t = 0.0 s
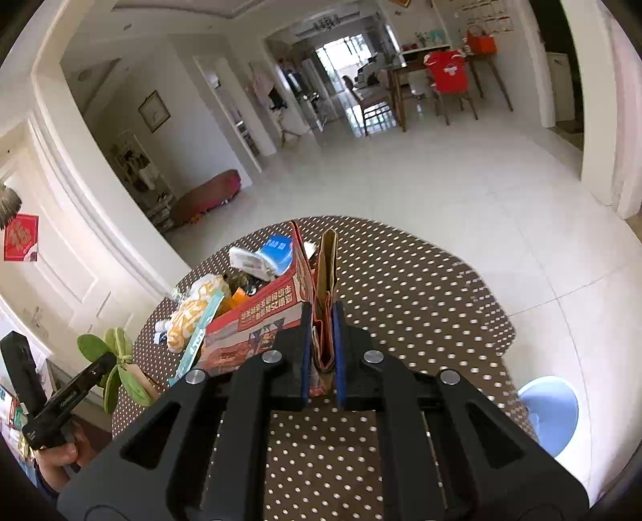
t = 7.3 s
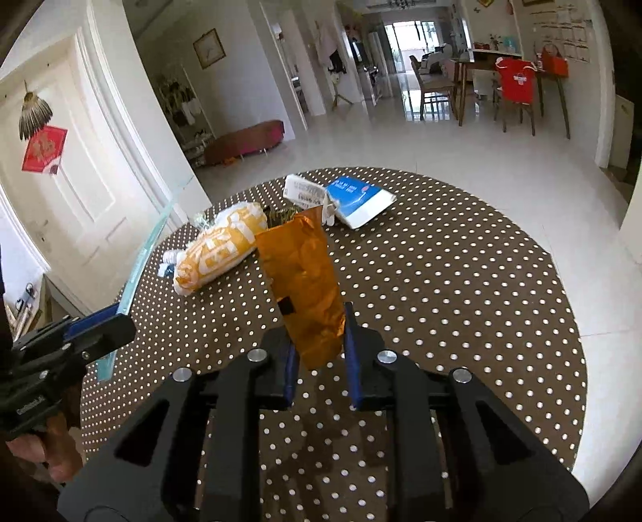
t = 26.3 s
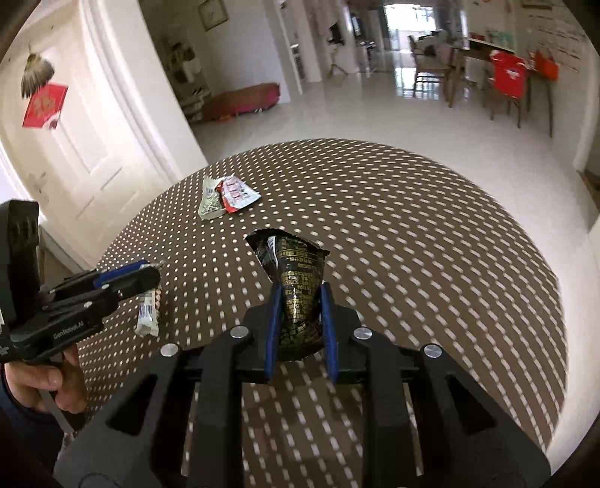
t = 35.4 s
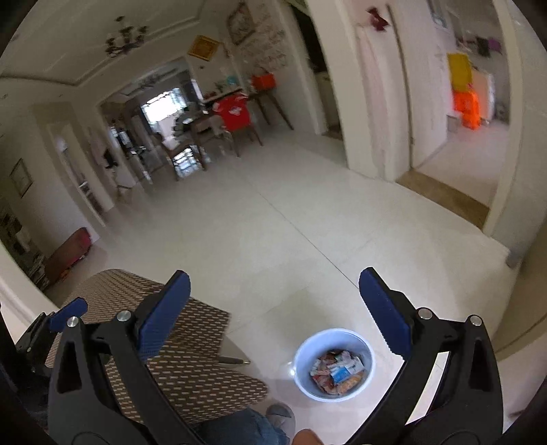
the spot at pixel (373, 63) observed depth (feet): 3.2
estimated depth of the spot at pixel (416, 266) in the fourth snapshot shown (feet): 3.0
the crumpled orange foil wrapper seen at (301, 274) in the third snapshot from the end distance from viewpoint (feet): 0.3
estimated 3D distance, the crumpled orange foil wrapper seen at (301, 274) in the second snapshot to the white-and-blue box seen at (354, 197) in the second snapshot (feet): 0.6
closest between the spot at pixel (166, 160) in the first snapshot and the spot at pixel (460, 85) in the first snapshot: spot at pixel (460, 85) in the first snapshot
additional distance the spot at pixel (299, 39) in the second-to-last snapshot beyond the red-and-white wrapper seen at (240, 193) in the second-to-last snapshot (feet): 9.0
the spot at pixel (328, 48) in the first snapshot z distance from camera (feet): 12.9
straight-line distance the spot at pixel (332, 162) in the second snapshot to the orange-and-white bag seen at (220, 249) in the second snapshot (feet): 7.0
